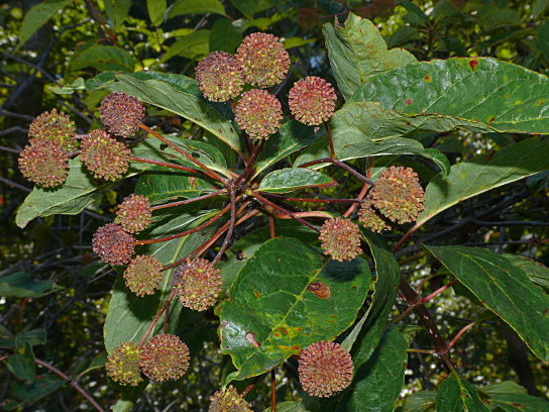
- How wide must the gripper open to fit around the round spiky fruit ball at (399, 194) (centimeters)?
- 1.8cm.
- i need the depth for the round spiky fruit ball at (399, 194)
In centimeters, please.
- 29.5cm.
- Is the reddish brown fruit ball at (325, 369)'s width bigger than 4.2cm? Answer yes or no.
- No.
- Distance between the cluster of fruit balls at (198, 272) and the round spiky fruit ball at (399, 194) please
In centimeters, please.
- 7.9cm.
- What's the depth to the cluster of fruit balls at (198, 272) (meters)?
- 0.302m.
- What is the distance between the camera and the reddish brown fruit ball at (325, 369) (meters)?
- 0.282m.
